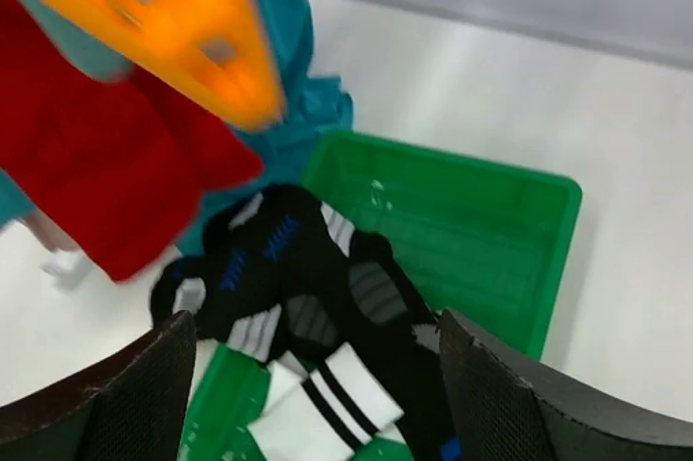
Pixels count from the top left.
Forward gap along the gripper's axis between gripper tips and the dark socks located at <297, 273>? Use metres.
0.207 metres

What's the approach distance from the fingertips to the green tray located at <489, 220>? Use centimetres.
27.9 centimetres

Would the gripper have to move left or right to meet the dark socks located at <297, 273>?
left

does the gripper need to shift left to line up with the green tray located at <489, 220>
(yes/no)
no

